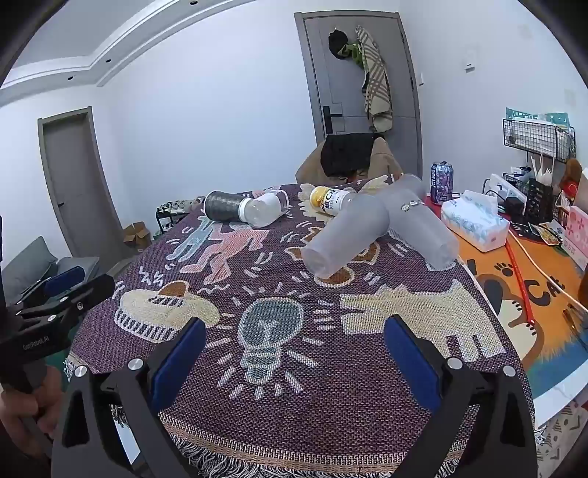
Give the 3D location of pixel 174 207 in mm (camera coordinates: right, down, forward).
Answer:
(-1166, -438, 1959)

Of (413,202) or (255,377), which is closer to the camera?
(255,377)

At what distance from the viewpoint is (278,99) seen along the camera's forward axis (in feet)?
5.043

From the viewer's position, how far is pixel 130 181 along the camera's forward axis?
2.043m

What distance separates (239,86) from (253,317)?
77.13 inches

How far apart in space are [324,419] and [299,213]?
48.3 cm

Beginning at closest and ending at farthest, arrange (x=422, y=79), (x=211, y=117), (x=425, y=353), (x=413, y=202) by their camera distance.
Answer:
(x=425, y=353)
(x=413, y=202)
(x=422, y=79)
(x=211, y=117)

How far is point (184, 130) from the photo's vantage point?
1.727 m

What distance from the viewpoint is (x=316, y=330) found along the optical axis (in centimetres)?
24.7

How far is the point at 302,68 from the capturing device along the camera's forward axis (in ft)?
4.486

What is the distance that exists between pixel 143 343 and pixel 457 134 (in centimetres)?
161.4

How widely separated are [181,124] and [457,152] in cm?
224.6

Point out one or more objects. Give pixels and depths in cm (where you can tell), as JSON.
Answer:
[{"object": "dark glittery cup", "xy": [223, 205], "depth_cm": 55.4}, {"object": "yellow-capped bottle", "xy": [329, 198], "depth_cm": 48.7}, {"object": "soda can", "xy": [443, 182], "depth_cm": 47.2}, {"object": "clear jar", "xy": [264, 209]}, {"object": "tissue pack", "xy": [476, 223], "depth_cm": 31.3}]

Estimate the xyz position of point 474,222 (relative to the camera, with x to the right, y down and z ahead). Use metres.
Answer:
(0.334, -0.054, 0.317)

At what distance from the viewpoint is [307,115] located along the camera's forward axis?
158.5cm

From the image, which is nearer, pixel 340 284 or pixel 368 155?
pixel 340 284

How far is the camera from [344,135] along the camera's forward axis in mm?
1062

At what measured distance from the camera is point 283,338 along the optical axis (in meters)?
0.243
